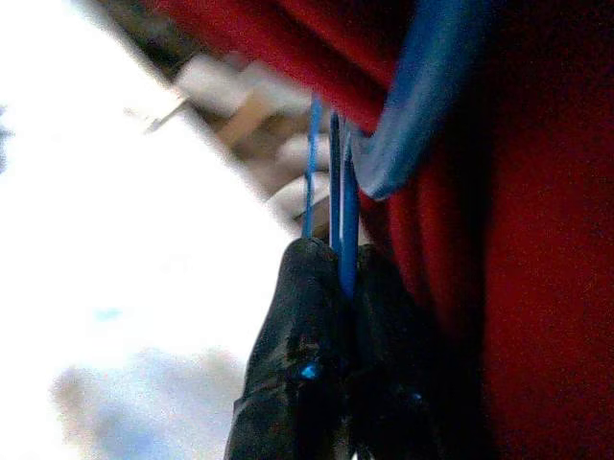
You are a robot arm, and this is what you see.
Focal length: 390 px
direct distance the surface at (377, 342)–the surface at (342, 204): 3 centimetres
real distance the surface at (401, 353) to the surface at (398, 251): 2 centimetres
camera range to the surface at (361, 288): 7 centimetres
nearest pick (the surface at (342, 204), the surface at (377, 342)): The surface at (377, 342)
the surface at (398, 251) camera distance: 7 centimetres
the surface at (401, 353) depth estimate: 6 centimetres
the surface at (363, 338) depth: 7 centimetres
